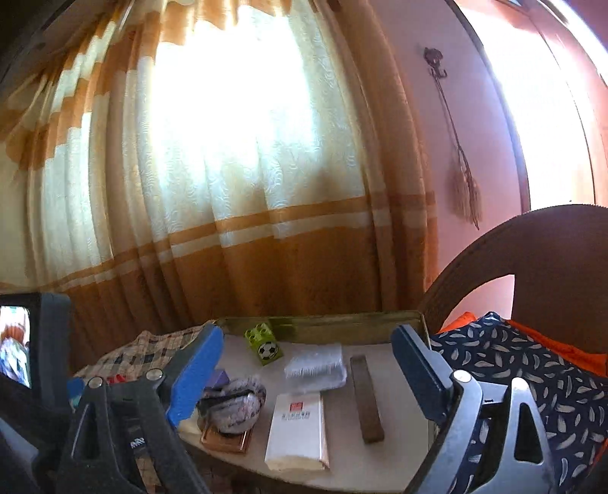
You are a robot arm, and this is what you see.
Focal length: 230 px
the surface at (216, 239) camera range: 59.7 cm
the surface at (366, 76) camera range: 38.5 cm
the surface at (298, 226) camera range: 52.6 cm
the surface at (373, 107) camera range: 40.4 cm
